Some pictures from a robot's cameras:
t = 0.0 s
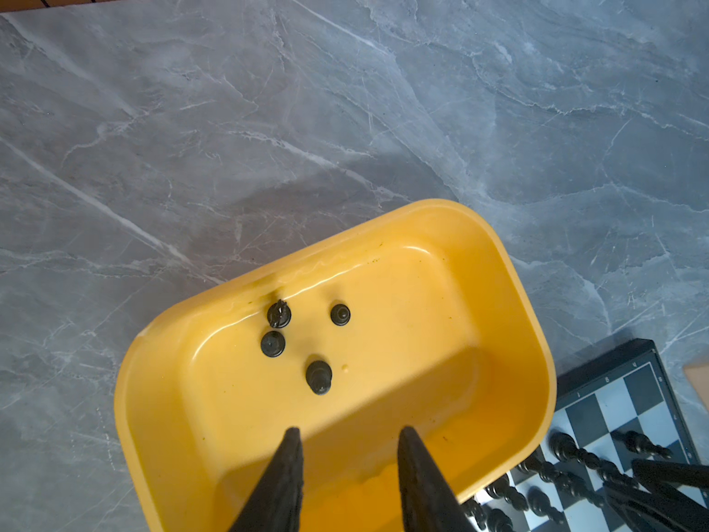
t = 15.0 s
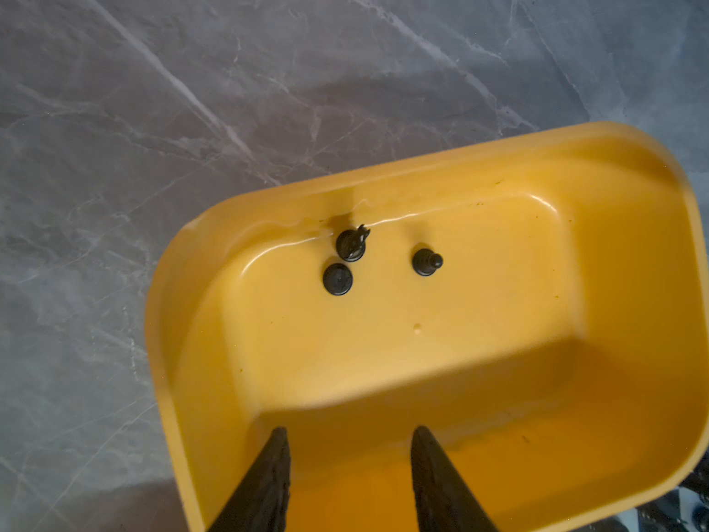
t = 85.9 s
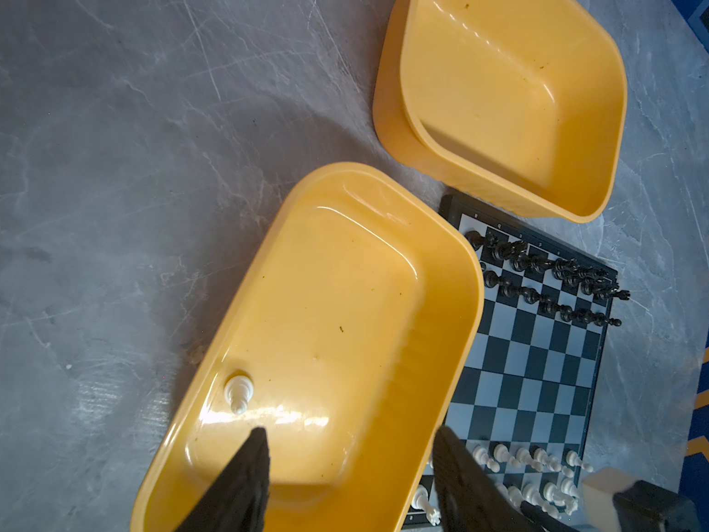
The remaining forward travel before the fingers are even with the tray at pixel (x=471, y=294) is 5.5 in.
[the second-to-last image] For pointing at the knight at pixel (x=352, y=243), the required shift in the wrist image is up.
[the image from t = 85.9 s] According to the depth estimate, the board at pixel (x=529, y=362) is 13.0 in from the camera.
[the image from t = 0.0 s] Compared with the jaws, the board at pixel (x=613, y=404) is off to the right.
